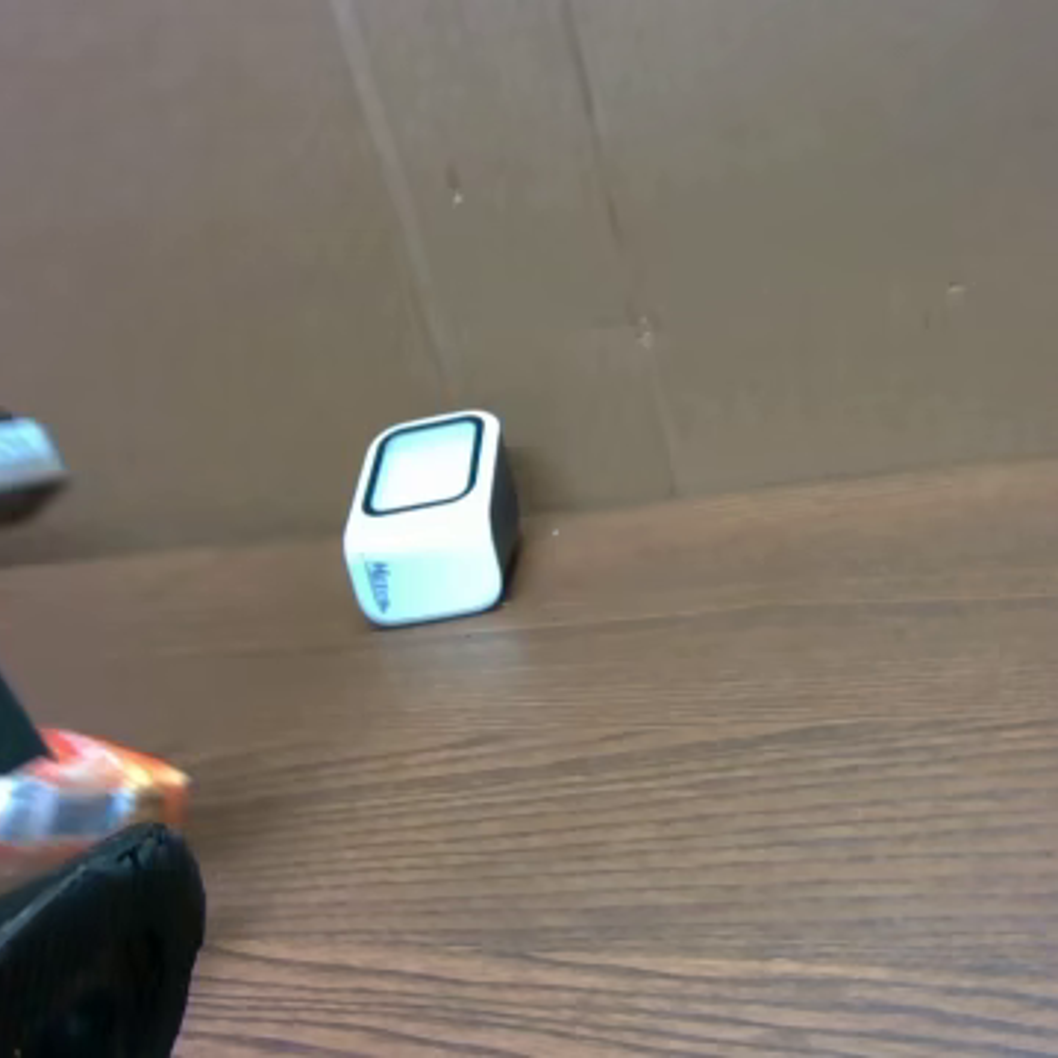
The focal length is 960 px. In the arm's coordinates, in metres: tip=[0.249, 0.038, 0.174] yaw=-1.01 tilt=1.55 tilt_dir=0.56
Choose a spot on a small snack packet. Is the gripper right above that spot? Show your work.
Small snack packet: at (45, 809)
Going straight down, the gripper lands: below the picture
Error right in the picture ≈ -0.211 m
Error up in the picture ≈ 0.151 m
Picture right, in the arm's axes = (cos(yaw), sin(yaw)) = (cos(-1.01), sin(-1.01)) = (0.532, -0.847)
Picture up, in the arm's axes = (-sin(yaw), cos(yaw)) = (0.847, 0.532)
Move = error right · picture right + error up · picture up = -0.211 · (0.532, -0.847) + 0.151 · (0.847, 0.532) = (0.016, 0.259) m
Goal = tip + move = (0.249, 0.038) + (0.016, 0.259) = (0.265, 0.297) m
Distance to move = √(0.016² + 0.259²) = 0.259 m
Lined up (within 0.02 m)? 0.259 ≥ 0.02, so no
